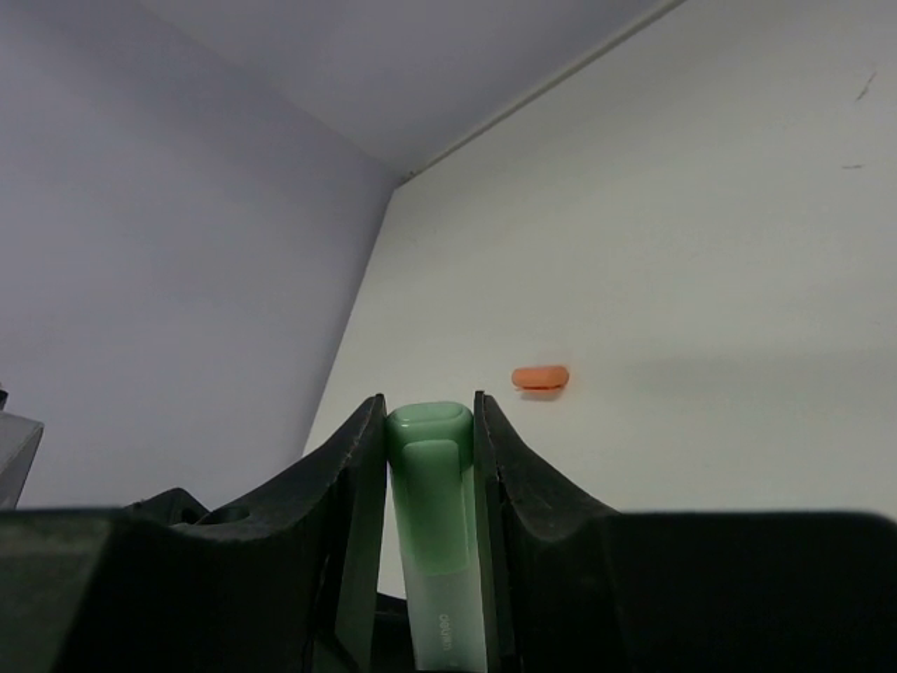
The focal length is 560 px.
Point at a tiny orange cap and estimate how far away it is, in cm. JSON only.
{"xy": [540, 377], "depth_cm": 40.1}
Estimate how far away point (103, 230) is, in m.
0.661
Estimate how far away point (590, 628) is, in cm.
3.6
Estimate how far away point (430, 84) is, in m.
0.726
